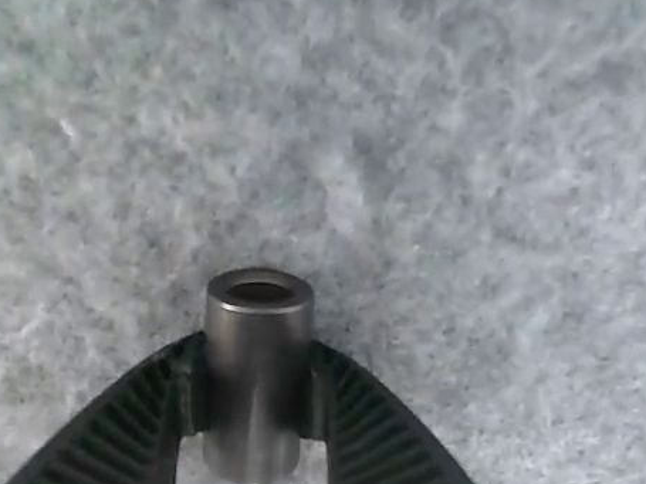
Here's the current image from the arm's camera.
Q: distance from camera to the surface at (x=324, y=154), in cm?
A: 11.0 centimetres
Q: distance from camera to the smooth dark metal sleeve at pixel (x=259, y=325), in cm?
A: 10.3 centimetres
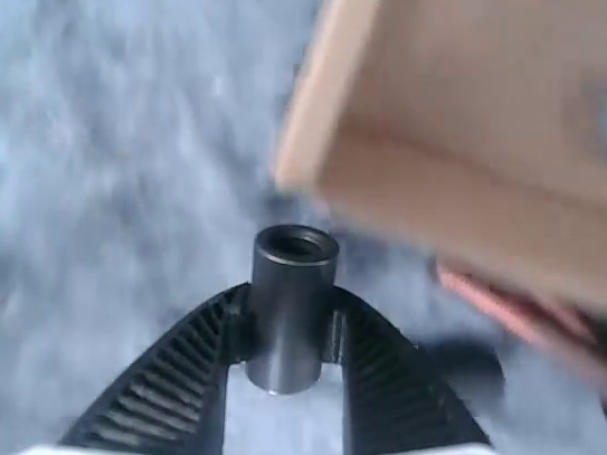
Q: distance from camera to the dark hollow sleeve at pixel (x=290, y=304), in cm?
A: 11.1 centimetres
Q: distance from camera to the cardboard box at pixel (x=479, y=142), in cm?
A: 11.4 centimetres
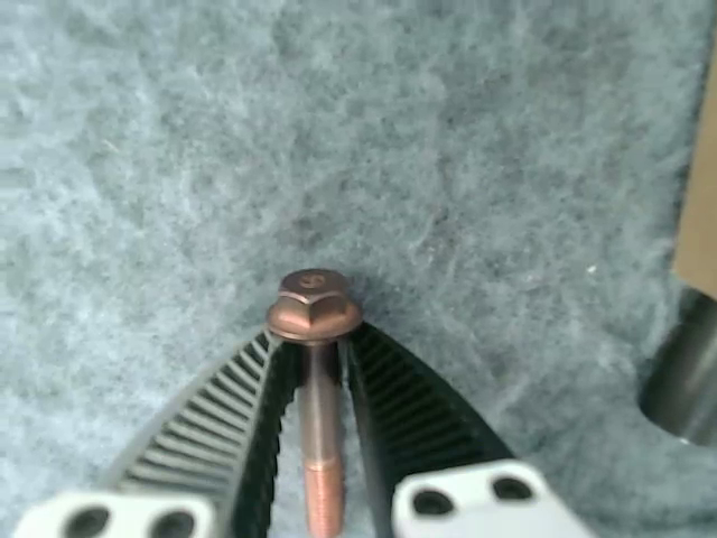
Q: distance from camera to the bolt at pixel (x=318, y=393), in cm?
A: 11.2 centimetres
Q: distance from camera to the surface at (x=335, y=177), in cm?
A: 11.0 centimetres
